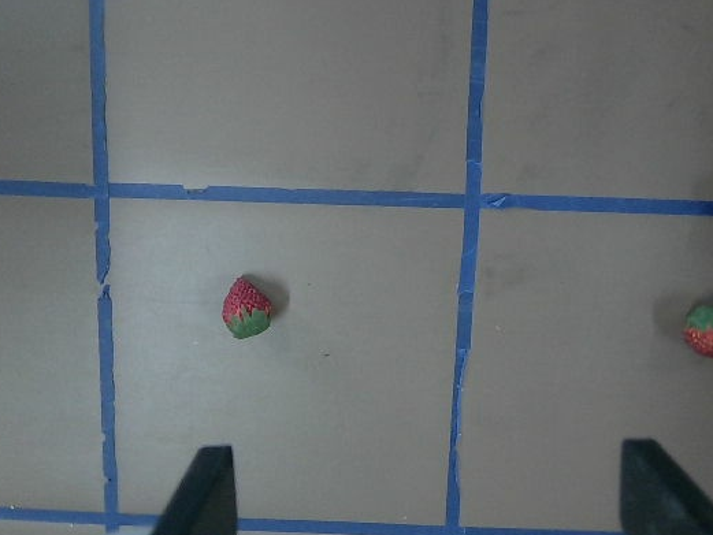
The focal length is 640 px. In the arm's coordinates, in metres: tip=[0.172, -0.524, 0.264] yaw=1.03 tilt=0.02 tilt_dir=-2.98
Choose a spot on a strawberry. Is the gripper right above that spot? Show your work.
Strawberry: pixel (244, 312)
Going straight down, the gripper lands at: (402, 279)
Offset right in the picture: about -0.100 m
Offset up in the picture: about -0.014 m
Picture right, in the arm's axes = (cos(yaw), sin(yaw)) = (cos(1.03), sin(1.03)) = (0.515, 0.857)
Picture up, in the arm's axes = (-sin(yaw), cos(yaw)) = (-0.857, 0.515)
Move = offset right * picture right + offset up * picture up = -0.100 * (0.515, 0.857) + (-0.014) * (-0.857, 0.515) = (-0.040, -0.093) m
New position = tip + move = (0.172, -0.524) + (-0.040, -0.093) = (0.132, -0.617) m
Distance to move = sqrt((-0.040)^2 + (-0.093)^2) = 0.101 m
Lined up (within 0.02 m)? 0.101 >= 0.02, so no
